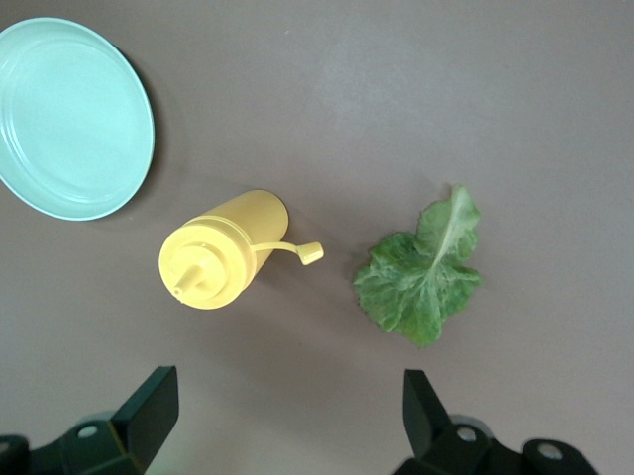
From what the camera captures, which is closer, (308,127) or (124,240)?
(308,127)

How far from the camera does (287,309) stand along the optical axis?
1.439ft

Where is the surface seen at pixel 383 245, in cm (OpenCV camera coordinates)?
(6.8, 0.7, 40.3)

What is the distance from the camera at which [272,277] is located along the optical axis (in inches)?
16.97

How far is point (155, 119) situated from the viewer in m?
0.40

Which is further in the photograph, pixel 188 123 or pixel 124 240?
pixel 124 240

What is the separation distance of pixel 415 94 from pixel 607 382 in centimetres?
37.1

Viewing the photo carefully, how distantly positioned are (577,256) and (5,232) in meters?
0.64

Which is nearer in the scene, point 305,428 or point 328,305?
point 328,305

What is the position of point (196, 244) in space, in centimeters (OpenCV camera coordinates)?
(-8.0, 0.4, 24.8)

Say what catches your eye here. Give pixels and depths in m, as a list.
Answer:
- lettuce [420, 282]: 0.392 m

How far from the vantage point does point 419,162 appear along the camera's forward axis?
1.245 ft

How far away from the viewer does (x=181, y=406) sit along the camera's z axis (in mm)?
494

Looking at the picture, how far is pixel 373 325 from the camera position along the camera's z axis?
16.96 inches

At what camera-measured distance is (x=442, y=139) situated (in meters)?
0.37

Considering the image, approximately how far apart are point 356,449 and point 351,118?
396 mm

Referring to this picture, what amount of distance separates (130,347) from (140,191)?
0.20 m

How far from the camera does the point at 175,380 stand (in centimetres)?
15.0
